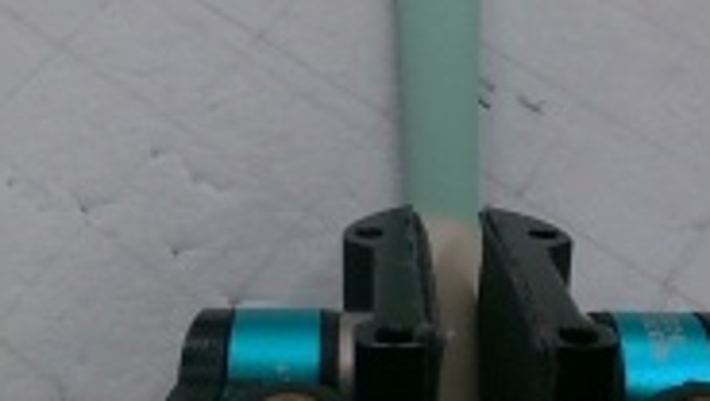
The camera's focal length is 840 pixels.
(1) How far is the spatula at (437, 13) from where the picture was taken (m)? Just the number.
Solution: 0.134
(2) which of the spot at (542, 379) and the spot at (681, 221) does the camera see from farther away
Solution: spot at (681, 221)
(3) At what distance from the camera does the spot at (21, 348) appear (m)? Just the number.
Solution: 0.110
(4) Let me know the depth of the spot at (692, 167). [m] Just the number.
Solution: 0.124
(5) Which sits further from the lens, the spot at (518, 63) or the spot at (329, 368)?
Solution: spot at (518, 63)
(6) Estimate the true distance between the spatula at (437, 13) and the spot at (692, 167). [m] Just the number.
Solution: 0.046
